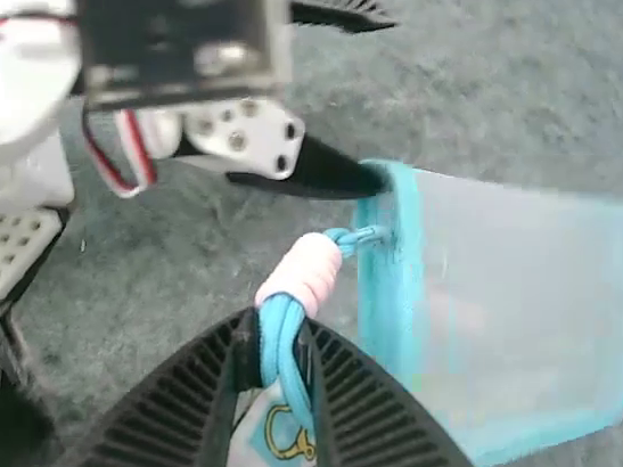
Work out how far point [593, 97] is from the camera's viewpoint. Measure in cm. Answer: 33.2cm
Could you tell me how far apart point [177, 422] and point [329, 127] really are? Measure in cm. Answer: 23.0cm
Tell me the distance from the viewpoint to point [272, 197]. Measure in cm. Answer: 29.1cm
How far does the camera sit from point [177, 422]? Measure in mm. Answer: 92mm
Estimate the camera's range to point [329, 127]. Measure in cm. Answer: 29.8cm
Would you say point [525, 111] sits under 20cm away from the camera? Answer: no
